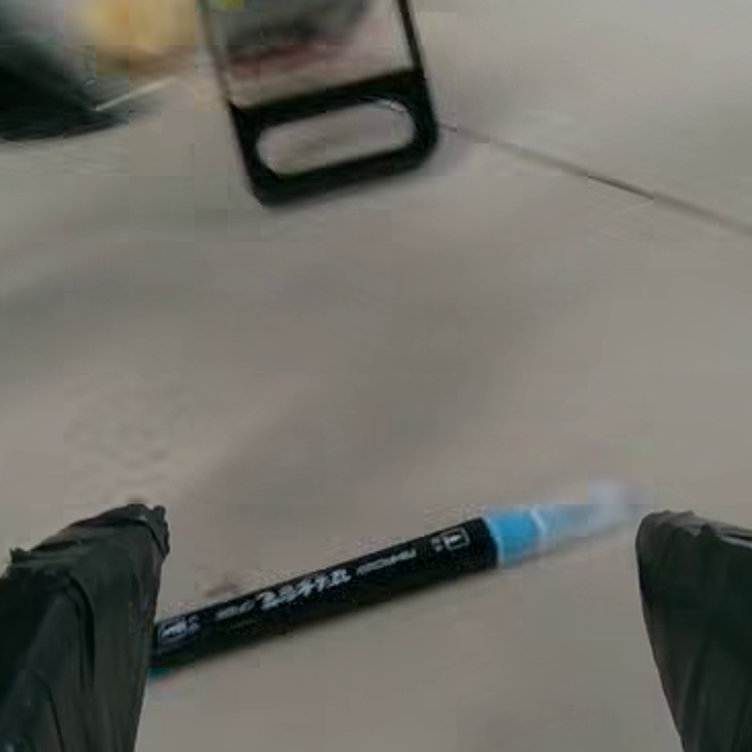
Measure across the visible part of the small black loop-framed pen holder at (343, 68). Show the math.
Real size ≈ 7.5 cm
Edges: (223, 95), (421, 51)
Size in pixels = √((421 - 223)² + (95 - 51)²) = 203 px
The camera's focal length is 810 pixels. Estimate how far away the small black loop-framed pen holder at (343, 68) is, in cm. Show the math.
Distance = focal length · real size / size in pixels = 810 · 7.5 / 203 = 29.9 cm
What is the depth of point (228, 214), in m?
0.303
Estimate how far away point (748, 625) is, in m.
0.074
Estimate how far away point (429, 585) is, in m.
0.176
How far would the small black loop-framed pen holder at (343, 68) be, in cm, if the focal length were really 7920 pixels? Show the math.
Distance = focal length · real size / size in pixels = 7920 · 7.5 / 203 = 292.6 cm
